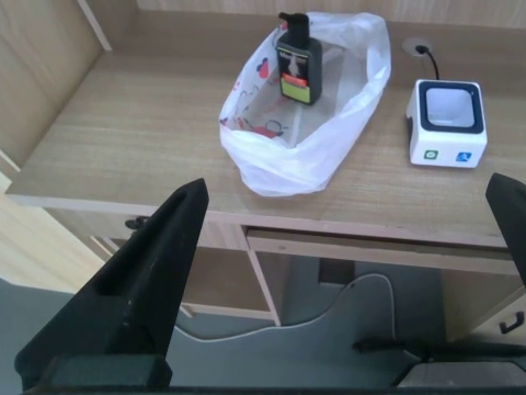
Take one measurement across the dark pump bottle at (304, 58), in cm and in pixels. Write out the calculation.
True size ≈ 6.6 cm
Opposite edges: (277, 58), (321, 58)
Size in the image = 321 - 277 = 44 px
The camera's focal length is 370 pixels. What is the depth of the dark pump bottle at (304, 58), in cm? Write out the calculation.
Depth = focal length * true size / size in the image = 370 * 6.6 / 44 = 55.5 cm
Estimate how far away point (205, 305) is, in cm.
103.1
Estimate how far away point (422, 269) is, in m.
1.211
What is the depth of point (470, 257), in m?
0.541
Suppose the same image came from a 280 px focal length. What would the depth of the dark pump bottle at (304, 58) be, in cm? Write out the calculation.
Depth = focal length * true size / size in the image = 280 * 6.6 / 44 = 42.0 cm
